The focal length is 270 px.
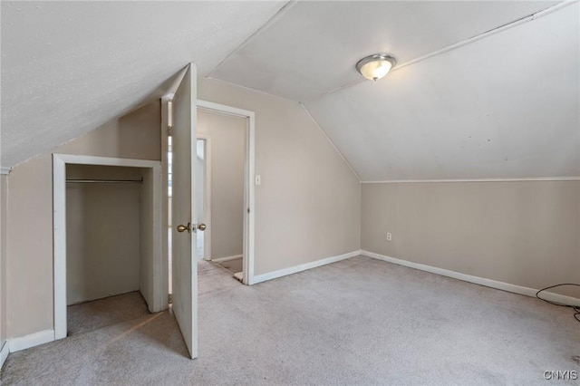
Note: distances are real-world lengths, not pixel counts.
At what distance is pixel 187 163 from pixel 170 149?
85cm

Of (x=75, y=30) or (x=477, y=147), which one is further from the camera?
(x=477, y=147)

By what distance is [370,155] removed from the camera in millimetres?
3691

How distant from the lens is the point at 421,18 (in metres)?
1.71

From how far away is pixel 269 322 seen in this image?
2180 millimetres

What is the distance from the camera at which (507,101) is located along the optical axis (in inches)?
88.4

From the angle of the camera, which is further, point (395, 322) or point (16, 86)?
point (395, 322)

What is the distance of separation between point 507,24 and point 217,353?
2.85m

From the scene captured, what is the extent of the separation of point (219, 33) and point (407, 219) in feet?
10.8

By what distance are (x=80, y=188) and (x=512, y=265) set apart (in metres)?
4.49

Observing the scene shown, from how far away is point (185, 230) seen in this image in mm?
1716

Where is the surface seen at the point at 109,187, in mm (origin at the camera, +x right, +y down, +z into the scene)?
(-1841, -60, 2734)

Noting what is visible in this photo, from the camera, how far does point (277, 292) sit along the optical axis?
280 centimetres

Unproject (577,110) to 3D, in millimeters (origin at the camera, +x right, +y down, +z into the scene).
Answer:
(2223, -634, 2074)

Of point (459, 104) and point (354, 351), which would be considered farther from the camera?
point (459, 104)

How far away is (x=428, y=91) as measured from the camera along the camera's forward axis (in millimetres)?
2492

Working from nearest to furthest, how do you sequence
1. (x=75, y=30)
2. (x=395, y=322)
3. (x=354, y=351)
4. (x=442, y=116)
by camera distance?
(x=75, y=30), (x=354, y=351), (x=395, y=322), (x=442, y=116)

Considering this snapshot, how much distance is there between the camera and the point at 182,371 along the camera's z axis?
1.59 metres

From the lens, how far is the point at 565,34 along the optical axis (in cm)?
171

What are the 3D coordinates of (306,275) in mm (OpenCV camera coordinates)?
(207, 1024, 3316)

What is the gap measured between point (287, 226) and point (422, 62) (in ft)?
7.19

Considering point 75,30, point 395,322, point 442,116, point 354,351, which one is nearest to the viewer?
point 75,30

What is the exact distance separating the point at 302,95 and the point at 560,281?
3221 mm
